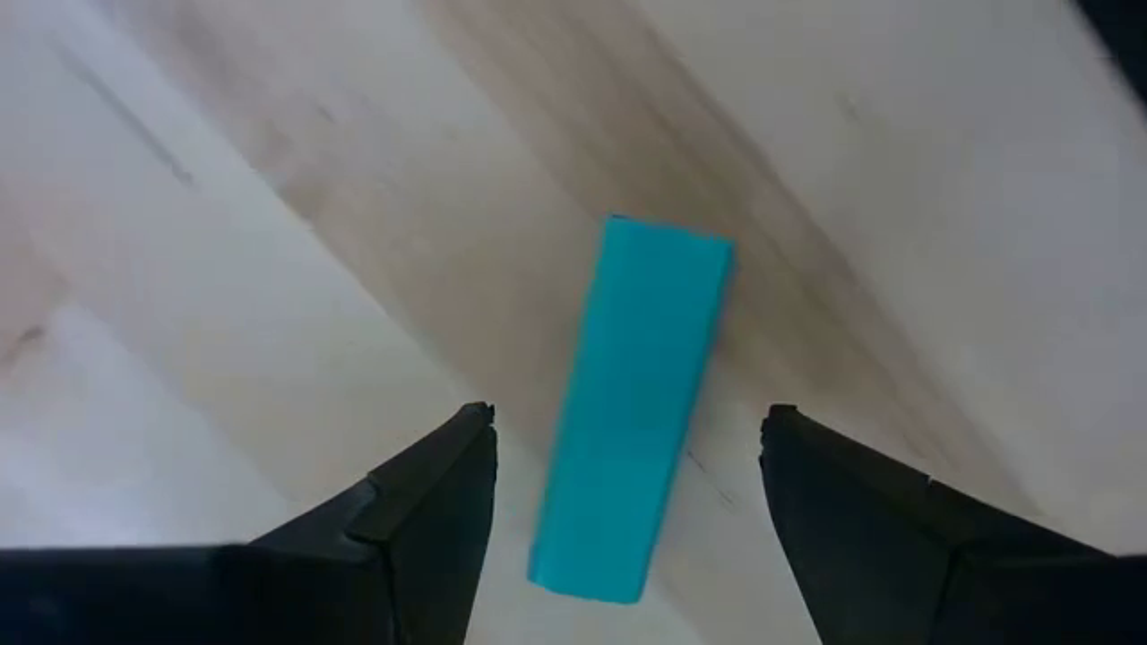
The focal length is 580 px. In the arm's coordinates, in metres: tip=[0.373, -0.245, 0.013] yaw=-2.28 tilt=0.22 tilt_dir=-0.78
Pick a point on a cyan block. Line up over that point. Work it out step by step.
Cyan block: at (638, 404)
Going straight down, the gripper lands at: (631, 427)
Error right in the picture ≈ 0.002 m
Error up in the picture ≈ 0.004 m
Picture right, in the arm's axes = (cos(yaw), sin(yaw)) = (cos(-2.28), sin(-2.28)) = (-0.651, -0.759)
Picture up, in the arm's axes = (-sin(yaw), cos(yaw)) = (0.759, -0.651)
Move = error right * picture right + error up * picture up = 0.002 * (-0.651, -0.759) + 0.004 * (0.759, -0.651) = (0.002, -0.004) m
New position = tip + move = (0.373, -0.245) + (0.002, -0.004) = (0.375, -0.249) m
Distance to move = sqrt(0.002^2 + (-0.004)^2) = 0.004 m
Lined up already (within 0.02 m)? 0.004 < 0.02, so yes
